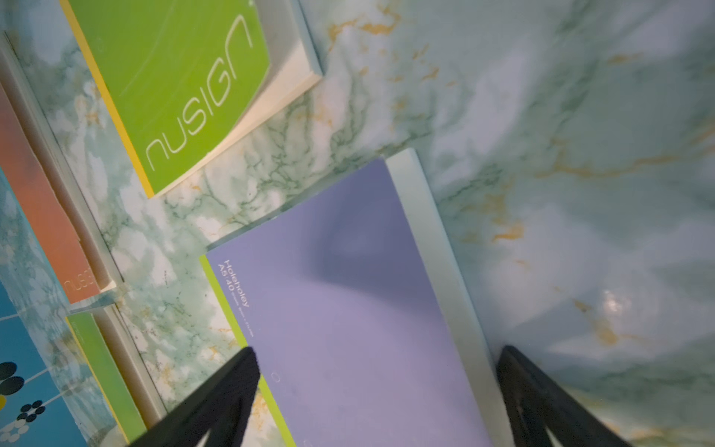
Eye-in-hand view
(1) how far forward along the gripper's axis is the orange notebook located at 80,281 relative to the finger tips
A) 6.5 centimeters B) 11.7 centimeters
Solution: B) 11.7 centimeters
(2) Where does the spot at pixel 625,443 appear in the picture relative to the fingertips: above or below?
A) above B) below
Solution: B) below
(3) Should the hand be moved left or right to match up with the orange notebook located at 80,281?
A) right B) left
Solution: B) left
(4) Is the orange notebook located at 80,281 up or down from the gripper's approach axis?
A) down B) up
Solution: A) down
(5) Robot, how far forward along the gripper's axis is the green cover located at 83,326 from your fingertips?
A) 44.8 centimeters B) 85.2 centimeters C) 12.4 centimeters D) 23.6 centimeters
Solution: C) 12.4 centimeters
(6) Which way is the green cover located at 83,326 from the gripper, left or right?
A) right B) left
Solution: B) left
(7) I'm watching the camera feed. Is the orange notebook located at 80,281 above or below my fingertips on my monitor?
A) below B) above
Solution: B) above
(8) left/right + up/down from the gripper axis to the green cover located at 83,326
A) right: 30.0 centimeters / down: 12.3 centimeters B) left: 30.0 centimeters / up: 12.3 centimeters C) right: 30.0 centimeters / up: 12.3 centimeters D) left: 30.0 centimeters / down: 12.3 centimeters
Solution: D) left: 30.0 centimeters / down: 12.3 centimeters
